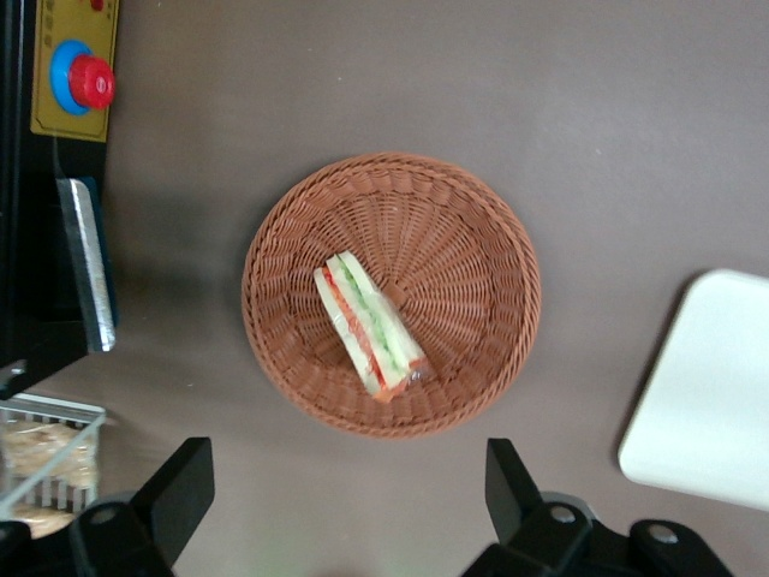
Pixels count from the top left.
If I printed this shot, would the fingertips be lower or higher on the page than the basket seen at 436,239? The fingertips are lower in the shot.
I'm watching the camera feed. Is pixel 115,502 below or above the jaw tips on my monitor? In the picture, pixel 115,502 is below the jaw tips.
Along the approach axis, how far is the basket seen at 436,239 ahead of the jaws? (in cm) 32.6 centimetres along the approach axis.
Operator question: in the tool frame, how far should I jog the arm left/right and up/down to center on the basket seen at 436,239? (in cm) Move 6.4 centimetres right and 5.5 centimetres up.
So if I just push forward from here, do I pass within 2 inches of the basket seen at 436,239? No
